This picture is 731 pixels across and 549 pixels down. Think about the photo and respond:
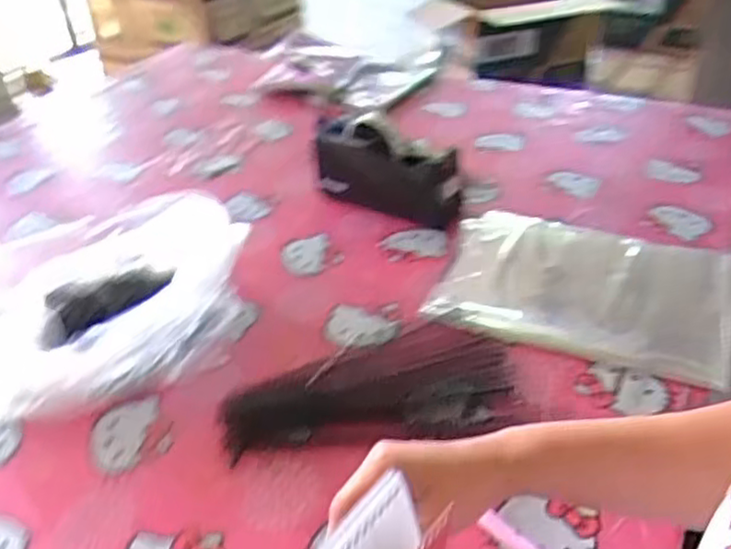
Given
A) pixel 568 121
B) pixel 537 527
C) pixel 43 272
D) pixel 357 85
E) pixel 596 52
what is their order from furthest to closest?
pixel 596 52 > pixel 357 85 > pixel 568 121 > pixel 43 272 > pixel 537 527

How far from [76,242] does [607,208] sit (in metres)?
0.655

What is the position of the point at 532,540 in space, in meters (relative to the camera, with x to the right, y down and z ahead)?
(0.128, 0.203, 0.529)

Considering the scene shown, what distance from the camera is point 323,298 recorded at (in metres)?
0.800

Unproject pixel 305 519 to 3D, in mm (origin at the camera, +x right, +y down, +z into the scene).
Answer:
(-49, 199, 560)

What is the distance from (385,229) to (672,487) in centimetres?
52.3

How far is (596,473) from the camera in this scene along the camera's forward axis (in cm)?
42.7

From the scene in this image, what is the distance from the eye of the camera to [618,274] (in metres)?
0.790

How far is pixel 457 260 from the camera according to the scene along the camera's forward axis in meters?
0.823

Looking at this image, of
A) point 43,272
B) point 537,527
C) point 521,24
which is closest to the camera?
point 537,527

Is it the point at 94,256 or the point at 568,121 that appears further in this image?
the point at 568,121

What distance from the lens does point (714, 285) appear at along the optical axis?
2.532 ft

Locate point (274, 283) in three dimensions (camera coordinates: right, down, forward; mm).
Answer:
(-106, 10, 809)

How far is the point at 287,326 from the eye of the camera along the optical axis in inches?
30.54

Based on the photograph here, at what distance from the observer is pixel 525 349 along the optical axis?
0.702 meters

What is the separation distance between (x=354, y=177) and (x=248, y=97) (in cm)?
46.2

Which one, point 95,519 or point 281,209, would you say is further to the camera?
point 281,209

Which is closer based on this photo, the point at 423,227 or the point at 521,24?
the point at 423,227

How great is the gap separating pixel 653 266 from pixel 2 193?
0.981 metres

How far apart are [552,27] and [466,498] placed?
6.693 feet

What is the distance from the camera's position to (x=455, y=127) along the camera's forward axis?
1117 mm

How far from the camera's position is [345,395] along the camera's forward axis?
63.8 centimetres

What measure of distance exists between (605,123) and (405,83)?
36.1cm
